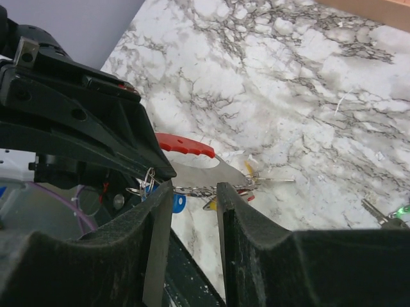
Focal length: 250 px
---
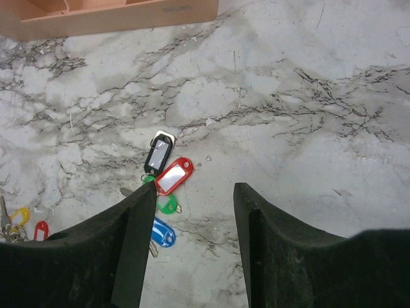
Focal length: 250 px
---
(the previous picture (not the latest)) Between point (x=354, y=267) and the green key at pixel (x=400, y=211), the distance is 30 cm.
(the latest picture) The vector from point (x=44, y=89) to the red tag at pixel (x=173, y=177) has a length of 24 cm.
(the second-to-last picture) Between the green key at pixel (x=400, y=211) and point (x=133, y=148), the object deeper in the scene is the green key at pixel (x=400, y=211).
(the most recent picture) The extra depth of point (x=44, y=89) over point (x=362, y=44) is 14 cm.
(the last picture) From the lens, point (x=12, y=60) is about 38 cm away.
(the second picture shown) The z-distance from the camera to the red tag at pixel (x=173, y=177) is 26 cm.
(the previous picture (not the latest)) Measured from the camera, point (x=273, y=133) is 36 cm away.
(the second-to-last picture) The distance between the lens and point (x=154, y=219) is 9 cm.
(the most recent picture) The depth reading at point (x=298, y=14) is 23 cm.
